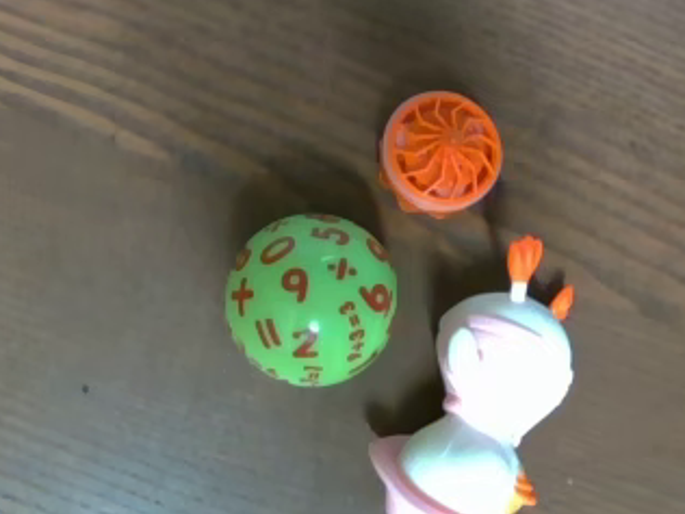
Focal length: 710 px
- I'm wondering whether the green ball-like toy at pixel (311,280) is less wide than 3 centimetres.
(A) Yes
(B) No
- B
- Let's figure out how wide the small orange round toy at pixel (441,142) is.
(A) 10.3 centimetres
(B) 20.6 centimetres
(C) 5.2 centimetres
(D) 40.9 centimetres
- C
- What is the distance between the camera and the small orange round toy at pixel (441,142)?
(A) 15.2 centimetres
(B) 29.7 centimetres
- B
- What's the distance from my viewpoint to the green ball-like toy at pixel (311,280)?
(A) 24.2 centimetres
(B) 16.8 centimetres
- A
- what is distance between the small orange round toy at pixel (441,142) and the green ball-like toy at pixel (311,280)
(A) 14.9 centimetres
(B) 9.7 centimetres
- B
